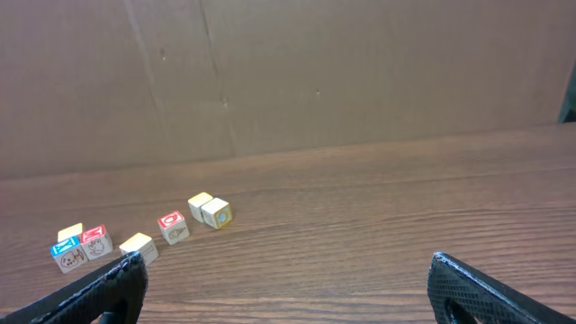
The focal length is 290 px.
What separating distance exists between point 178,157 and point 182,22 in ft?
0.943

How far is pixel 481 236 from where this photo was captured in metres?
0.340

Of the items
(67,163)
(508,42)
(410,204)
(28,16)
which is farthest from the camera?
(67,163)

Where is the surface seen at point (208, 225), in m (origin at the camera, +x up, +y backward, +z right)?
(-0.097, -0.435, -0.115)

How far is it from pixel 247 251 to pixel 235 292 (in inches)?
2.42

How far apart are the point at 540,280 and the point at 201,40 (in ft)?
1.994

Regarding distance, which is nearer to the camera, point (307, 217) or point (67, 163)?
point (307, 217)

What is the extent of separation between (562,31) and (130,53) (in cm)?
80.4

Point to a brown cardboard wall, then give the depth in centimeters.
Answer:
[360, 73], 56.9 centimeters

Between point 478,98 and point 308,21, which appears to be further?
point 478,98

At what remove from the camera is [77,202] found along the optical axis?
56.3cm

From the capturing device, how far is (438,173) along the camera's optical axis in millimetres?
476

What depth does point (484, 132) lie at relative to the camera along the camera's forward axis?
58.7cm

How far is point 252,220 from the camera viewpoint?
0.434 metres

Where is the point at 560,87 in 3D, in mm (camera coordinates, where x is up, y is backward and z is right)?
(139, -553, 524)

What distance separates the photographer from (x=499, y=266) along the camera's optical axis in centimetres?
30.0

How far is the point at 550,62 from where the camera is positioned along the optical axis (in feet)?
1.757

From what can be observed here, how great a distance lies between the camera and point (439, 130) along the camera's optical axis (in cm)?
60.6
